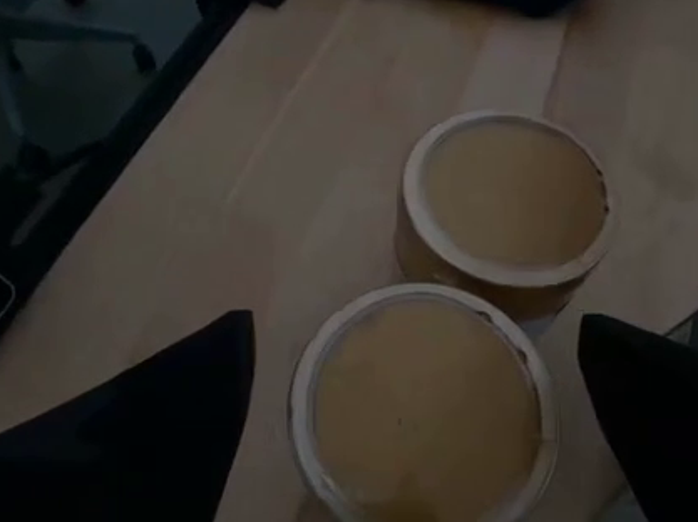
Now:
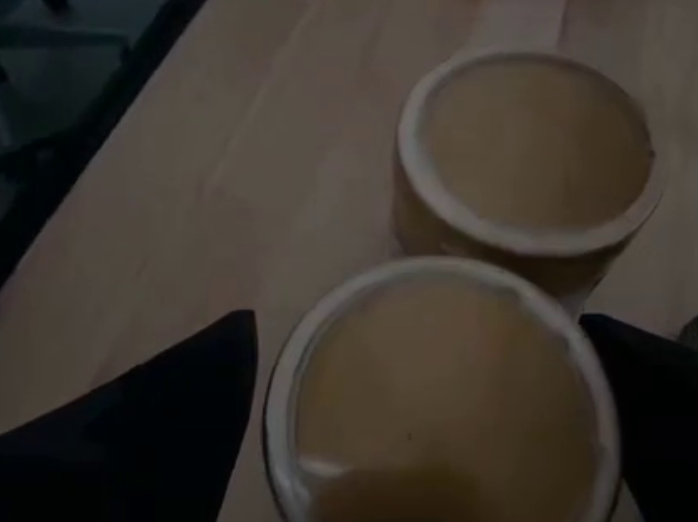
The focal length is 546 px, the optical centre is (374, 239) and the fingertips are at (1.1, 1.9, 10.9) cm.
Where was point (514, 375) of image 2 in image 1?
[484, 379]
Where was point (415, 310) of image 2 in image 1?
[412, 325]
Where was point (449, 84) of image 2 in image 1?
[448, 140]
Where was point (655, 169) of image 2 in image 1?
[608, 222]
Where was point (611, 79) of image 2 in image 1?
[581, 145]
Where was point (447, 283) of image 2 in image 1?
[435, 307]
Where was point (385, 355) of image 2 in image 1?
[388, 359]
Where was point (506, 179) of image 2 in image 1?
[489, 223]
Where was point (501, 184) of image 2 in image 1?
[484, 227]
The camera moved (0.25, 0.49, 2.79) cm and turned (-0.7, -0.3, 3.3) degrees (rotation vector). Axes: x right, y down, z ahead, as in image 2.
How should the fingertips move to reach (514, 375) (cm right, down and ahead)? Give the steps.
Same point in image 1: (484, 379)
Lens distortion: small
With the camera's turn undone = (484, 379) rotated by (0.7, 0.3, -3.3) degrees = (494, 365)
Parallax in x = 494 − 514 = -20 px
Pixels from centre = 494 − 374 = 120 px
Depth = (focal length × move right − pixels from centre × move ahead) ÷ parallax = (546 × 0.25 − 120 × 2.79) ÷ (-20) = (136.5 − 334.8) ÷ (-20) = -198.3 ÷ (-20) = 9.9 cm
Right of the camera = (x − centre x) × depth ÷ focal length = (514 − 374) × 9.9 ÷ 546 = 2.5 cm
Down from the camera = (y − centre y) × depth ÷ focal length = (375 − 239) × 9.9 ÷ 546 = 2.5 cm
From the fingertips = (right, down, depth) − fingertips = (2.5, 2.5, 9.9) − (1.1, 1.9, 10.9) = (1.4, 0.6, -1.0) cm
Is that point where the fingertips would close? yes
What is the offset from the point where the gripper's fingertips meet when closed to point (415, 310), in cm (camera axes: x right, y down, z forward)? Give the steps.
Same point in image 1: (412, 325)
Lens distortion: small
With the camera's turn undone = (412, 325) rotated by (0.7, 0.3, -3.3) degrees = (419, 316)
Parallax in y = 316 − 310 = 6 px, too small to triangulate
Depth ≈ 9.6 cm
Right of the camera = (x − centre x) × depth ÷ focal length = (415 − 374) × 9.6 ÷ 546 = 0.7 cm
Down from the camera = (y − centre y) × depth ÷ focal length = (310 − 239) × 9.6 ÷ 546 = 1.2 cm
From the fingertips = (right, down, depth) − fingertips = (0.7, 1.2, 9.6) − (1.1, 1.9, 10.9) = (-0.4, -0.7, -1.3) cm
Is that point where the fingertips would close? maybe
